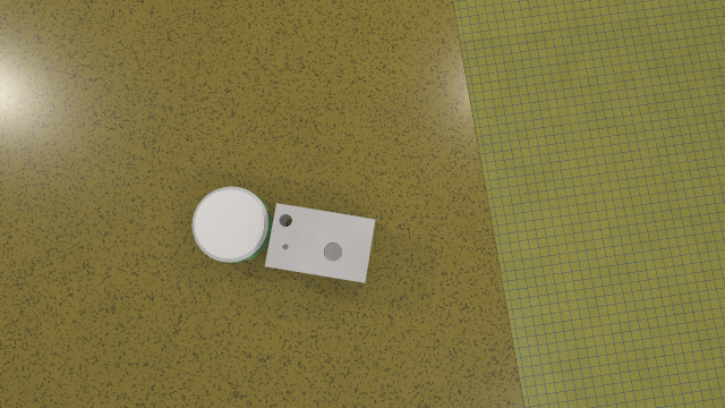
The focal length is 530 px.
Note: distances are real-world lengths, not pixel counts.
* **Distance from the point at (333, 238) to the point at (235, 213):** 4.5 inches
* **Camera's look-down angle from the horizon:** 82 degrees
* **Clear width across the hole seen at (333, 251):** 0.8 inches
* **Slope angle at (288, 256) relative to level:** 0 degrees
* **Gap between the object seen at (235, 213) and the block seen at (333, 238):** 0.3 inches
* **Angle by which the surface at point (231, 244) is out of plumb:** 90 degrees
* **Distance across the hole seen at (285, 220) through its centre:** 0.5 inches
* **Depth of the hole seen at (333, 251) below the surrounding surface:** 0.5 inches
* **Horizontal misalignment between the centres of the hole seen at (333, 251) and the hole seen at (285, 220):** 2.4 inches
